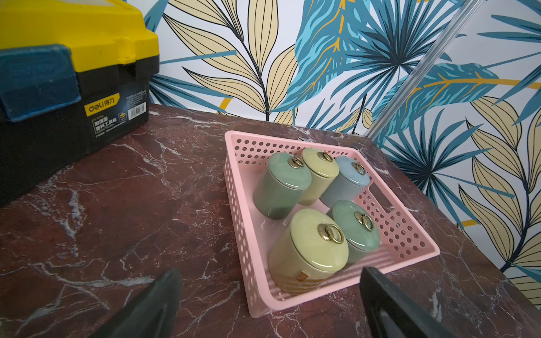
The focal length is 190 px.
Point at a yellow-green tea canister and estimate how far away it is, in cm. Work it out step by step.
Position in the image: (320, 162)
Endpoints: (318, 198), (320, 150)
Apparent span = √((320 - 318)² + (198 - 150)²) = 48 px
Physical span ≈ 9.1 cm
Distance = focal length · physical span / apparent span = 190 · 9.1 / 48 = 36.0 cm
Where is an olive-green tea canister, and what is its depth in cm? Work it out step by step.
Position in the image: (284, 182)
Endpoints: (268, 217), (295, 157)
Apparent span = √((295 - 268)² + (217 - 157)²) = 66 px
Physical span ≈ 10.9 cm
Distance = focal length · physical span / apparent span = 190 · 10.9 / 66 = 31.4 cm
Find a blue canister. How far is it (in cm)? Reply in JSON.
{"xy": [352, 180], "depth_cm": 36.9}
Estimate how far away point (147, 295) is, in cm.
7.2
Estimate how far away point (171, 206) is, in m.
0.287
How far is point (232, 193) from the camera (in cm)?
31.2
